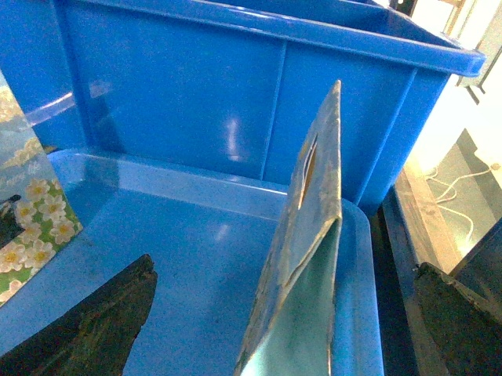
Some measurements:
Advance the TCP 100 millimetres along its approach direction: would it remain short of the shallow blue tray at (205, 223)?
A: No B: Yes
B: Yes
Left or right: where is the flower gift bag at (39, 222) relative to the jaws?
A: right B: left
B: left
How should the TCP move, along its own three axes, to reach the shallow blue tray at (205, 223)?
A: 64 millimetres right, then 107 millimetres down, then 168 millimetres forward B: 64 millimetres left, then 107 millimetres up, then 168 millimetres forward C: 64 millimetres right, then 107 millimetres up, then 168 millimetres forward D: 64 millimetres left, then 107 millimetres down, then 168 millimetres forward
D: 64 millimetres left, then 107 millimetres down, then 168 millimetres forward
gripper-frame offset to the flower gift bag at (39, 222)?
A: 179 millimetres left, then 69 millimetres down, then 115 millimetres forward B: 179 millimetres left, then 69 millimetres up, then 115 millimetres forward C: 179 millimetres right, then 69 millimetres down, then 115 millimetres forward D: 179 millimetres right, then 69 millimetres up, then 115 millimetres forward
A: 179 millimetres left, then 69 millimetres down, then 115 millimetres forward
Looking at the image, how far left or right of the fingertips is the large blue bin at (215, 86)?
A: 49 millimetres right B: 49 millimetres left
B: 49 millimetres left
